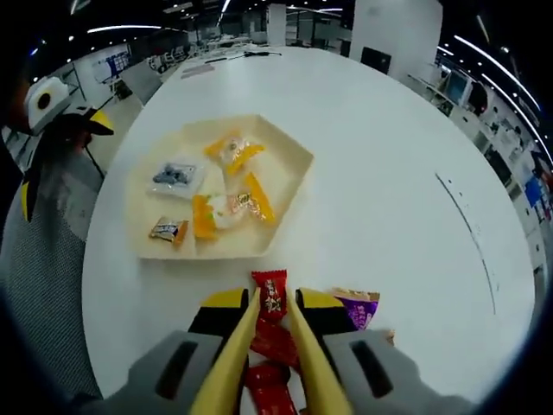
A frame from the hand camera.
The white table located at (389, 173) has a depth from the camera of 22 cm.
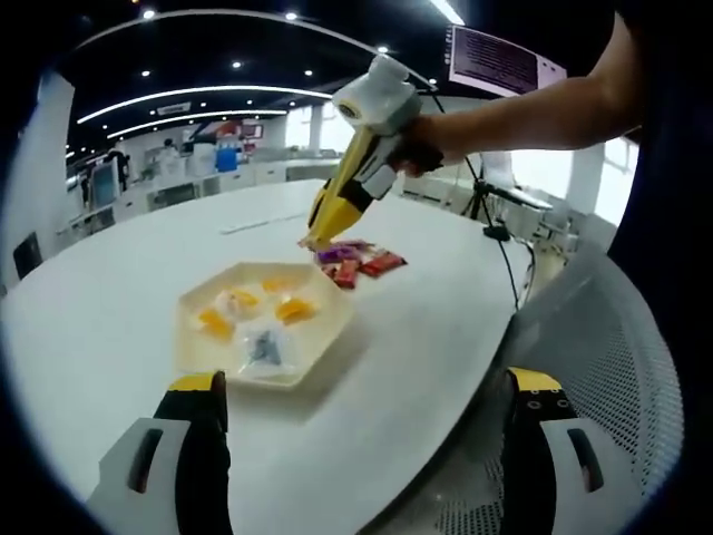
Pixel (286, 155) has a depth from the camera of 418 cm.
